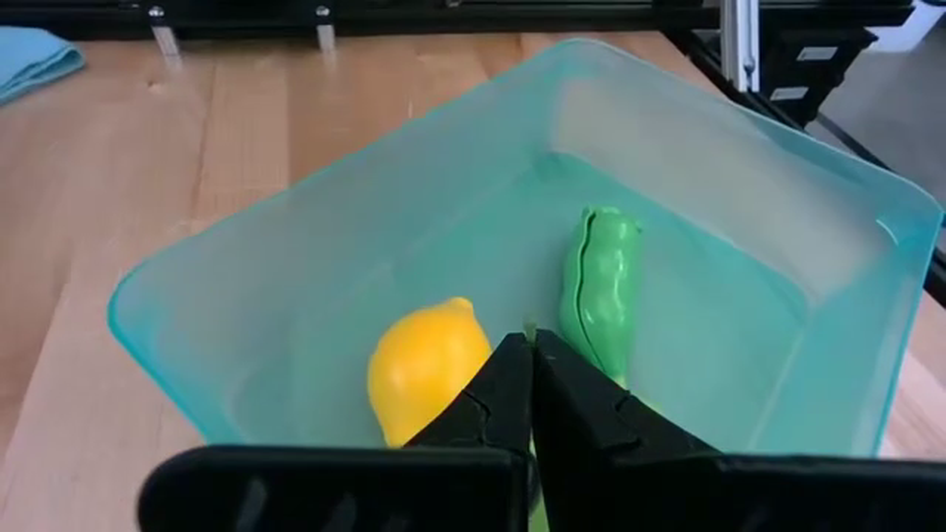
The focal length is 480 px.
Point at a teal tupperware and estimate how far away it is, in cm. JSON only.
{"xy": [790, 234], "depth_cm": 24.3}
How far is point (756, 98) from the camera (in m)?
0.378
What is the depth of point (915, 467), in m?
0.035
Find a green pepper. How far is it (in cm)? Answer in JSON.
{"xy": [602, 259], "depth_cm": 21.2}
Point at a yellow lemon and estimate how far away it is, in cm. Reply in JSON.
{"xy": [432, 352], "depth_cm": 15.8}
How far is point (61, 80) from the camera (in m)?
0.294
